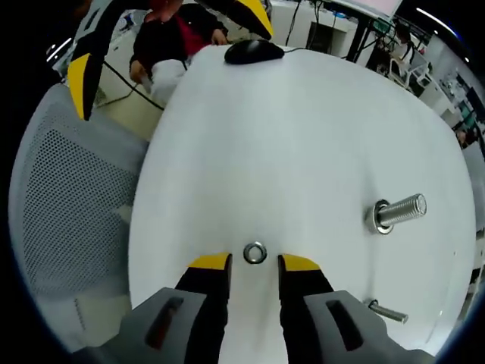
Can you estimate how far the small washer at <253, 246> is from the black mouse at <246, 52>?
27.2 centimetres
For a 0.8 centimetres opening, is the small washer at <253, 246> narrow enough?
No
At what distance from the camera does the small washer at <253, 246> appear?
12.4 centimetres
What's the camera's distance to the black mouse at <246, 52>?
19.4 centimetres
